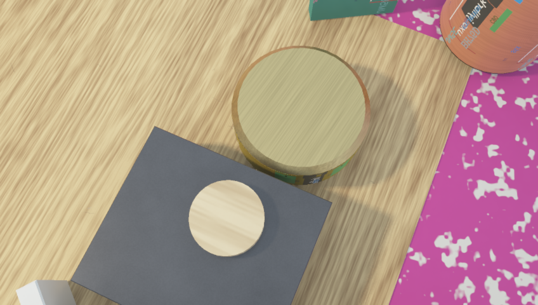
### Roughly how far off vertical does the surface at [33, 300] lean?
90°

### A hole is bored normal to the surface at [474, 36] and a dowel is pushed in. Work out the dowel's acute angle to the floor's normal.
90°

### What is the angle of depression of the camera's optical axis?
74°

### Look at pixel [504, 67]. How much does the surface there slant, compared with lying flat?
90°

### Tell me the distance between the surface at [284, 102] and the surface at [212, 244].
94 mm

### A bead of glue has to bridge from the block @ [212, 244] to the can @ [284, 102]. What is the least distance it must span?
5 mm

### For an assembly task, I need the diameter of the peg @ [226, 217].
41 mm

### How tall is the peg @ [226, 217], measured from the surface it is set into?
7 mm

